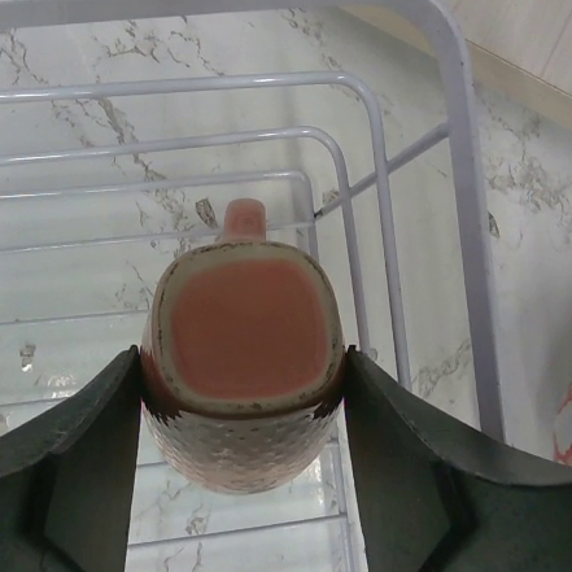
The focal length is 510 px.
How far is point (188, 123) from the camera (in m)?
0.224
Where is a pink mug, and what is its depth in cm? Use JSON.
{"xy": [243, 350], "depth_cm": 12.1}
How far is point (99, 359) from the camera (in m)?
0.218
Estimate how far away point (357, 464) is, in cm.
12.2
